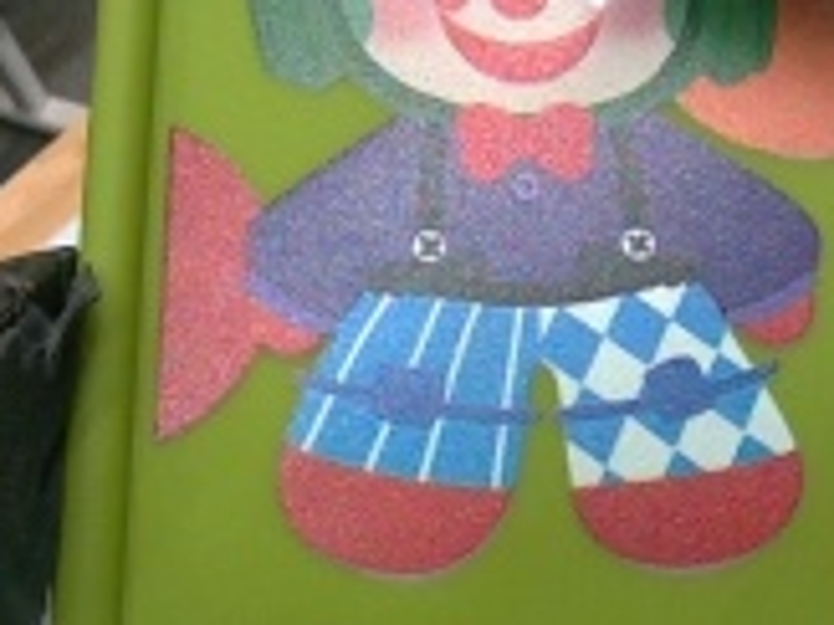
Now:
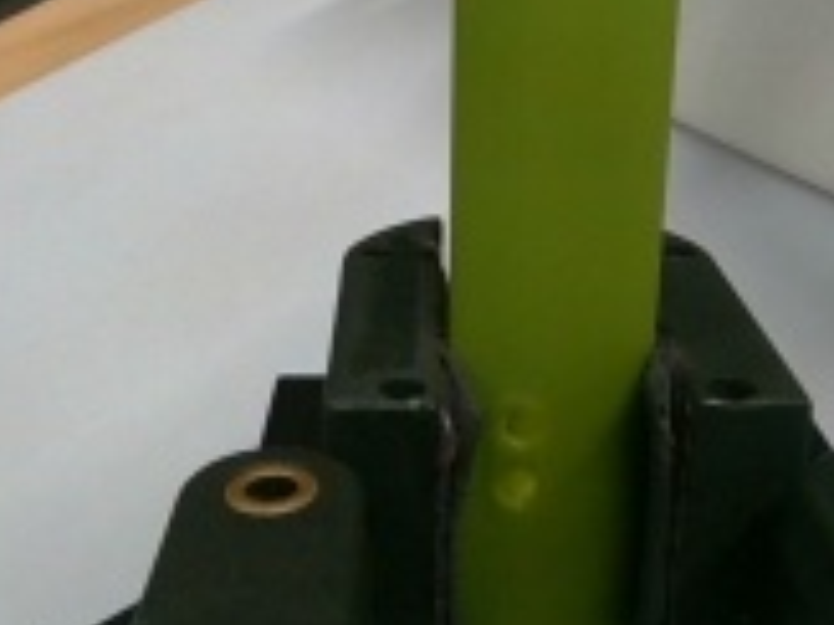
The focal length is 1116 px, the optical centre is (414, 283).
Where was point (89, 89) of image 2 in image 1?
hidden
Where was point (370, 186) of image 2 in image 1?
hidden
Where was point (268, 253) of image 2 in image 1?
hidden
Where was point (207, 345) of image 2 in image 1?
hidden
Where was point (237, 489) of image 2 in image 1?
on the gripper
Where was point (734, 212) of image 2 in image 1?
hidden
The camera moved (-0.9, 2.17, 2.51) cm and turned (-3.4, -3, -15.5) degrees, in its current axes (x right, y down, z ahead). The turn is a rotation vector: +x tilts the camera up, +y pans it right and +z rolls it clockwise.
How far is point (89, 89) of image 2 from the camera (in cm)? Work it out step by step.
In image 1: hidden, so can't triangulate
Depth ≈ 41.0 cm
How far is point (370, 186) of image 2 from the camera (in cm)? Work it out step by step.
In image 1: hidden, so can't triangulate
Depth ≈ 34.7 cm
